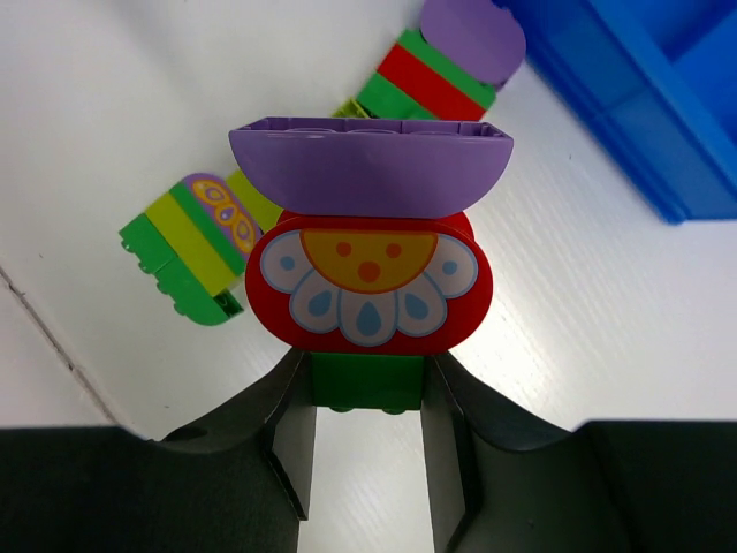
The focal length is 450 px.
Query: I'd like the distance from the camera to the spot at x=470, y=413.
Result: 0.084 metres
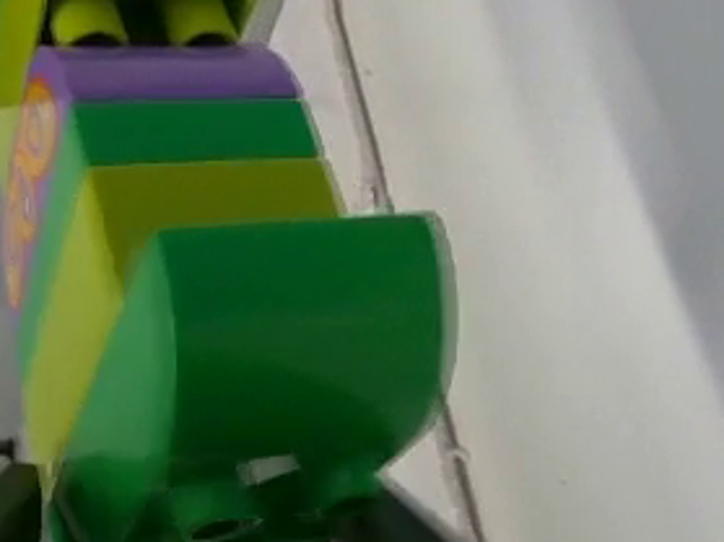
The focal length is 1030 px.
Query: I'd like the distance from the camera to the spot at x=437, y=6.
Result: 0.343 metres
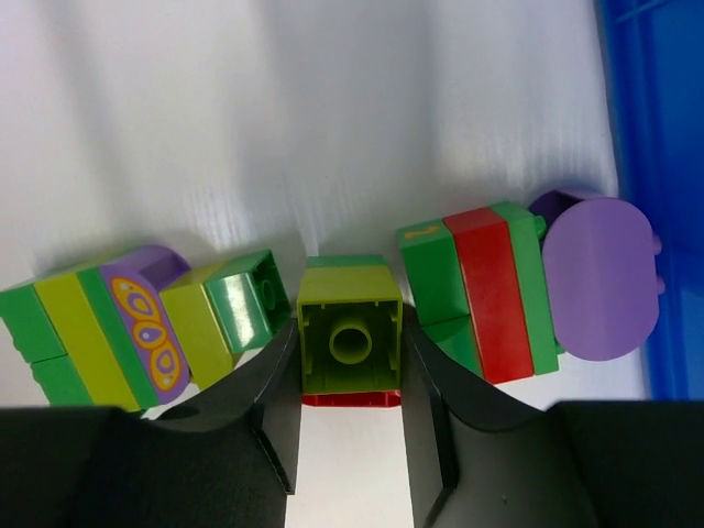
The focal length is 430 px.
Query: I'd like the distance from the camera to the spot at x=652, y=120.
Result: 0.143 metres
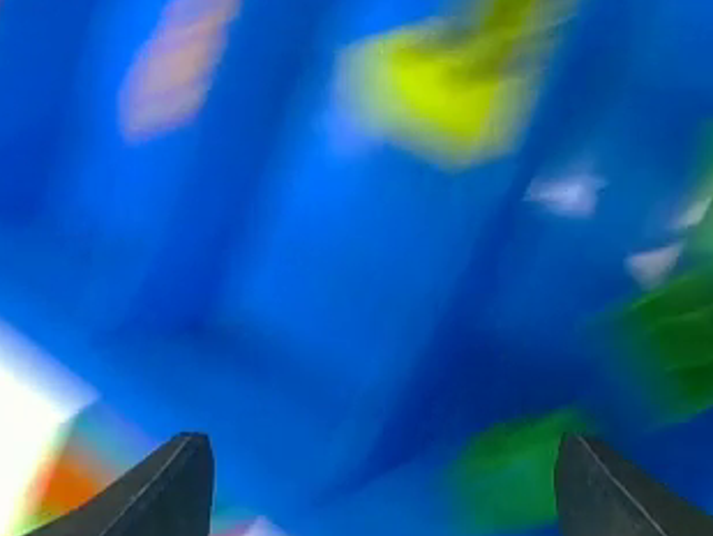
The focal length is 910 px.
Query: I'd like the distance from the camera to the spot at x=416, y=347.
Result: 0.218 metres
